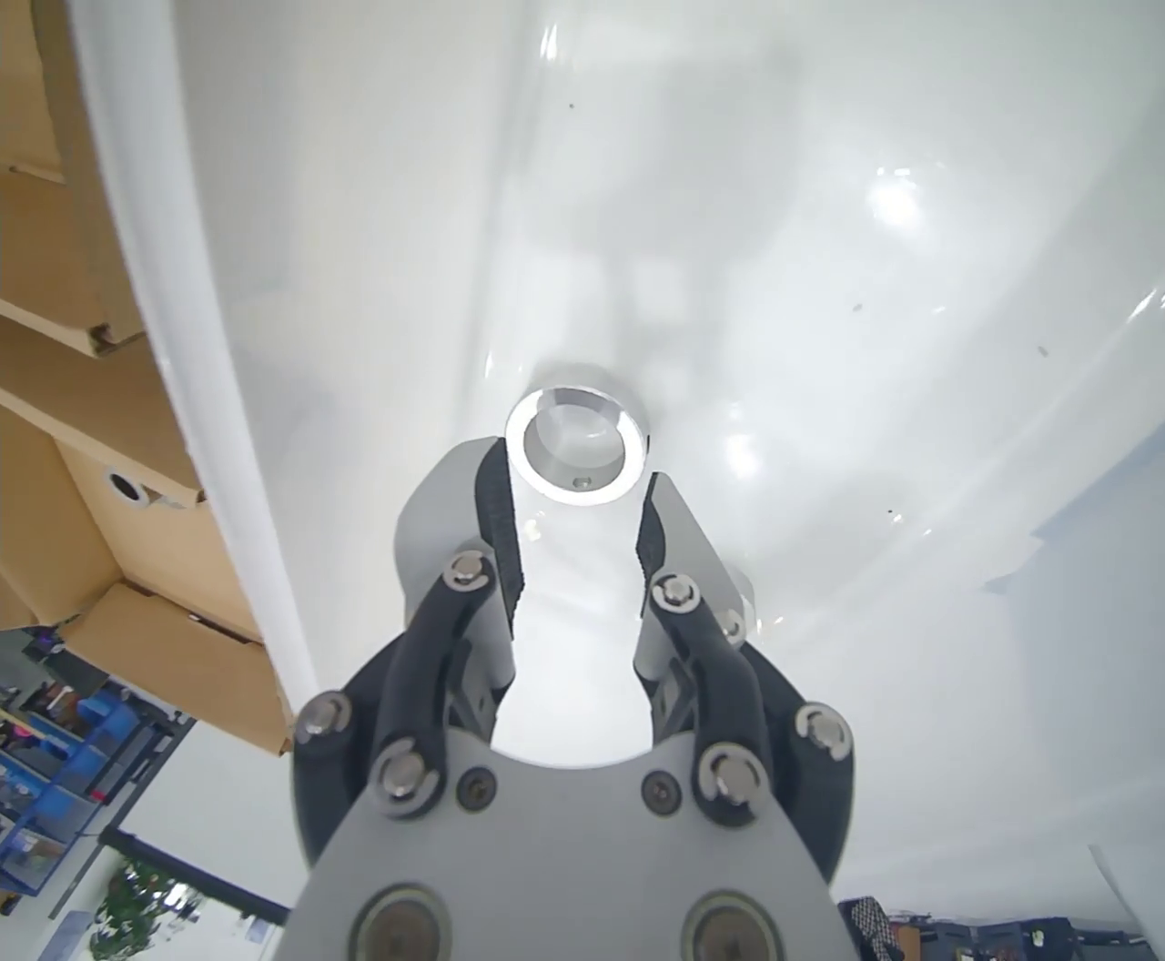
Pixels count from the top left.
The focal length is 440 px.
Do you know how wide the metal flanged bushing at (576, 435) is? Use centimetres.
approximately 5.1 centimetres

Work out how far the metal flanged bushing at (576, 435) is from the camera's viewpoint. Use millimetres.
approximately 165 millimetres

